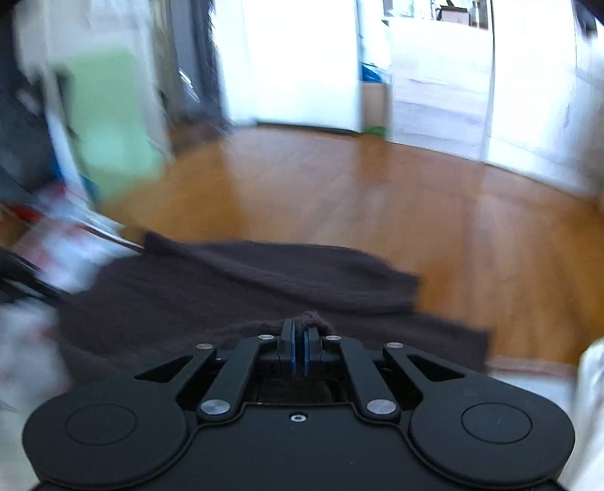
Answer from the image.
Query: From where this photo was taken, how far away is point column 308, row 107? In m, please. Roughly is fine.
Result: 1.44 meters from the camera.
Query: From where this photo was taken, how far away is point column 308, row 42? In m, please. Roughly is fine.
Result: 1.20 meters from the camera.
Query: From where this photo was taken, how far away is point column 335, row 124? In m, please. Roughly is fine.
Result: 1.41 meters from the camera.
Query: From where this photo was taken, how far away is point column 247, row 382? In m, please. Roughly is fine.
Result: 0.07 meters from the camera.
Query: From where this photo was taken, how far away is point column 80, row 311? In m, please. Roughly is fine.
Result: 0.44 meters from the camera.
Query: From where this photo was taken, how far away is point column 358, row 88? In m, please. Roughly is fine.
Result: 1.22 meters from the camera.
